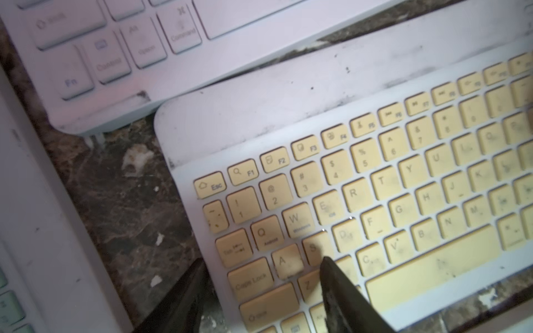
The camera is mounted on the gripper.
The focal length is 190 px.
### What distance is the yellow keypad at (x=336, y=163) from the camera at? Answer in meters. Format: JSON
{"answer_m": 0.093}

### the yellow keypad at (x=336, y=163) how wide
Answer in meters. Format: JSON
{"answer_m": 0.014}

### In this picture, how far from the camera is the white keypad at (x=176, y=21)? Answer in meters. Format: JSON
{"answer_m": 0.086}

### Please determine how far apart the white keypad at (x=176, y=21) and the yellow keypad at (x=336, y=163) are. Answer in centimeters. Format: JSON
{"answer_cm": 9.8}

